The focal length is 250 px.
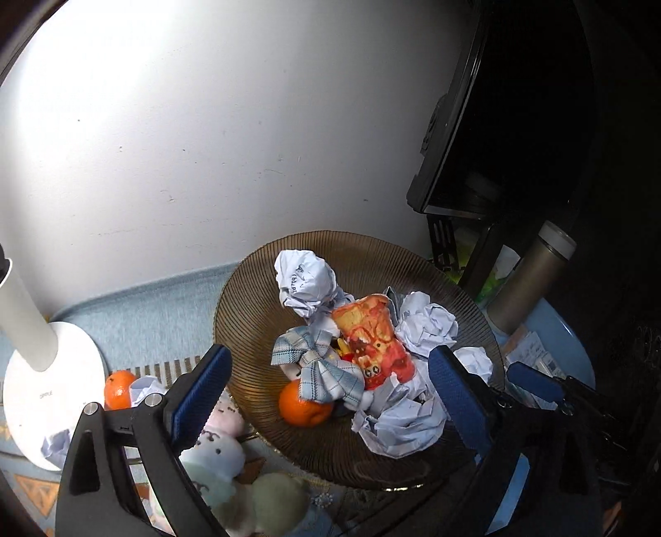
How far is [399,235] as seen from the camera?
1.228 feet

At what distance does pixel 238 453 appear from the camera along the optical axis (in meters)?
0.129

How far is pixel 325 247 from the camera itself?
0.298 meters

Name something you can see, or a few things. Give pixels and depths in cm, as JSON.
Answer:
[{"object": "plaid cloth bow", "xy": [313, 367], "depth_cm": 16.2}, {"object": "brown ribbed bowl", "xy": [252, 313], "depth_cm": 22.0}, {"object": "red-orange snack pack", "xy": [372, 343], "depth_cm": 20.4}]

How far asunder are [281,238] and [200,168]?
12.0cm

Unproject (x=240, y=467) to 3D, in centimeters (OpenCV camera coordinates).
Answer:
(-5.7, 12.6, 12.4)

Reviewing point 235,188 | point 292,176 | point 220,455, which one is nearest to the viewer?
point 220,455

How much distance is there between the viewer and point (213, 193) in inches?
7.96

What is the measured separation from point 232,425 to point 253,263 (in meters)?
0.141

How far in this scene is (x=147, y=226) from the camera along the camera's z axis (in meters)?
0.184

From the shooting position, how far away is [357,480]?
115mm

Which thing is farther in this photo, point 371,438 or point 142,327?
point 142,327

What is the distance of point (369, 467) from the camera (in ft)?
0.454

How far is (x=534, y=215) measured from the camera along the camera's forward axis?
0.915 ft

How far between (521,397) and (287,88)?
437 mm

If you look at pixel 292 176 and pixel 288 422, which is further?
pixel 292 176

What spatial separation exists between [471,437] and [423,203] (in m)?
0.168

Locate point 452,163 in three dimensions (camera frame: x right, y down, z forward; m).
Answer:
(0.097, -0.086, 0.166)
